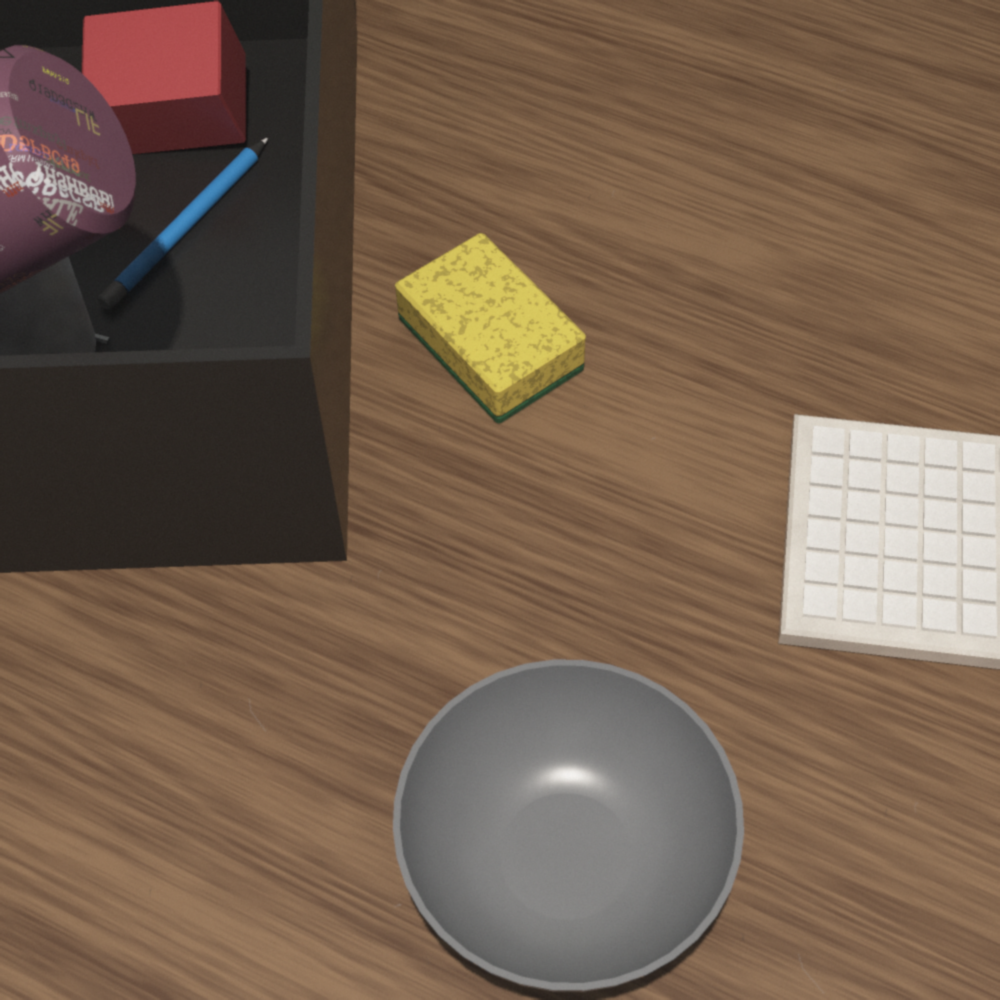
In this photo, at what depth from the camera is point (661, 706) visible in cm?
78.3

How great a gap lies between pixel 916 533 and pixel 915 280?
0.18 m

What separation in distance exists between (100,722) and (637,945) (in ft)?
0.91

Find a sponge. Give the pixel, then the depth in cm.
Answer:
(490, 327), 91.5 cm

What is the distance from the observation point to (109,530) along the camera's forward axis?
2.771 ft

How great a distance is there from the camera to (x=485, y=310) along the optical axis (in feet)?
3.02

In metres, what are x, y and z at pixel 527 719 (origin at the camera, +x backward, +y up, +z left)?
(-0.802, -0.101, -0.013)

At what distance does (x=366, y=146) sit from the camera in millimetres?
1028

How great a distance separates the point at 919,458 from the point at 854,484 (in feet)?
0.13

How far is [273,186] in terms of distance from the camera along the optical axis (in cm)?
100.8

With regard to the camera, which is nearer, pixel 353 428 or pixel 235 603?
pixel 235 603

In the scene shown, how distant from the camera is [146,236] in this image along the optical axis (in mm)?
989

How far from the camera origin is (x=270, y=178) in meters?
1.01

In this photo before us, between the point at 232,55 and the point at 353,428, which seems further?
the point at 232,55

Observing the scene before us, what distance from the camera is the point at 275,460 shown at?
79.7 cm

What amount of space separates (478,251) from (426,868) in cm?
34.8

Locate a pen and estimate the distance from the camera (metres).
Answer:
(180,226), 0.981 metres

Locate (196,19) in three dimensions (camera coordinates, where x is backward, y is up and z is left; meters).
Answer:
(-0.978, 0.271, 0.171)
